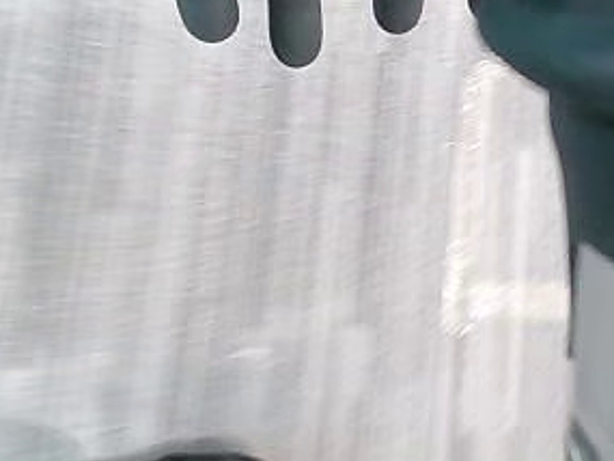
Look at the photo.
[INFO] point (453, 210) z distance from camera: 0.663 meters
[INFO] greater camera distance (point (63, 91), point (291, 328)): Point (291, 328)
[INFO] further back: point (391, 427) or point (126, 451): Point (391, 427)
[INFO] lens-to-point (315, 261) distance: 0.598 meters
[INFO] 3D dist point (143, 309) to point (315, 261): 0.154 meters
